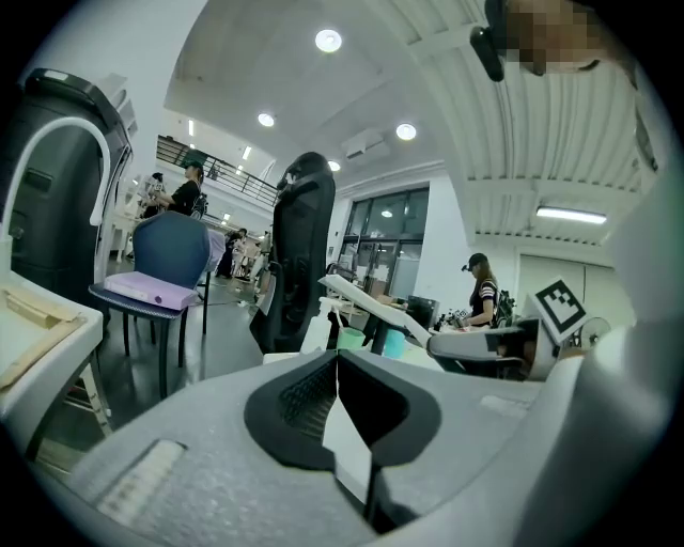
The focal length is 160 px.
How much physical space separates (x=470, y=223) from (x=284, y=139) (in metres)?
5.557

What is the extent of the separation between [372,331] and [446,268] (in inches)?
144.08

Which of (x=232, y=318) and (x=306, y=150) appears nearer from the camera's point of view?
(x=232, y=318)

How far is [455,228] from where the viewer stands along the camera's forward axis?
329.5 cm

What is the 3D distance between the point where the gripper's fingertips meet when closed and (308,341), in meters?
0.238

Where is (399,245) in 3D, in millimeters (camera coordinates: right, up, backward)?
(1848, 784, -4659)

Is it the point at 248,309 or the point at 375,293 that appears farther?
the point at 375,293

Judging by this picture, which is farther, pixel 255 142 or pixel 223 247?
pixel 255 142

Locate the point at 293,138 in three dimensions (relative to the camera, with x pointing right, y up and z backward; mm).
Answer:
(-1387, 4152, -4103)

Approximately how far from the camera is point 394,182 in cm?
467.5

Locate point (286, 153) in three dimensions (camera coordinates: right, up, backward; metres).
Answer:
(-1.751, 4.065, -4.699)

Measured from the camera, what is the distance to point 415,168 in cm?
390.0

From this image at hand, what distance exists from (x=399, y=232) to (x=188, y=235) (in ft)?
16.268

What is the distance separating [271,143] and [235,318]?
18.359 ft

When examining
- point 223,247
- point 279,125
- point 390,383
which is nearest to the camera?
point 390,383

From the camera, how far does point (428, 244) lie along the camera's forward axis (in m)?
3.733

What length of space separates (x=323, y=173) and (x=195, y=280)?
80.7 cm

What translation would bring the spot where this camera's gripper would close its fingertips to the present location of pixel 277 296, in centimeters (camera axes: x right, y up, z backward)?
(-23.5, -4.2, -46.9)

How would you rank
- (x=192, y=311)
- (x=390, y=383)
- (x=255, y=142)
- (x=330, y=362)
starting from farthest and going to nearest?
(x=255, y=142) → (x=192, y=311) → (x=330, y=362) → (x=390, y=383)

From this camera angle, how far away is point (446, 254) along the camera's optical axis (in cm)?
337.0

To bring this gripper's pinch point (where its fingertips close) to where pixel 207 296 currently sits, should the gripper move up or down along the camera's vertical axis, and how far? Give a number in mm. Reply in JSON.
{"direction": "down", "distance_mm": 146}

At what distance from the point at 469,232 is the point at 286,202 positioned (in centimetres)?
353.4

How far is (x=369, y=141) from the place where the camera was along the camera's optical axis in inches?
149.03

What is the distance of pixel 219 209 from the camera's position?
4.422 metres

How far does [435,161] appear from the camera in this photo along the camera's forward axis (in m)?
3.536

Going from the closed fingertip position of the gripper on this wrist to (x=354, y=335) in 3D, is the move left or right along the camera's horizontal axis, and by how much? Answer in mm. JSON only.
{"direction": "right", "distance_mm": 33}

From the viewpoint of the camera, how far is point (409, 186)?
4.443 m
